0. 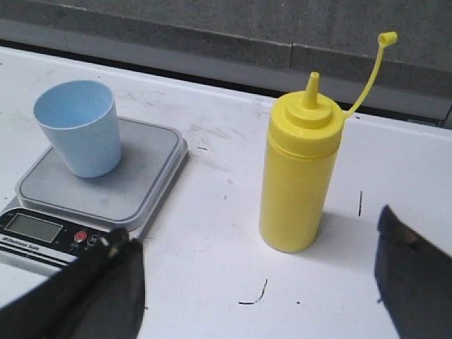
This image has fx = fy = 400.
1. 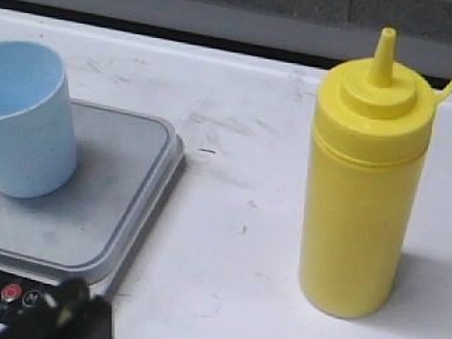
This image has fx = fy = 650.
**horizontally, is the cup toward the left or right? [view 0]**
Left

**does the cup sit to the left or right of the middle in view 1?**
Left

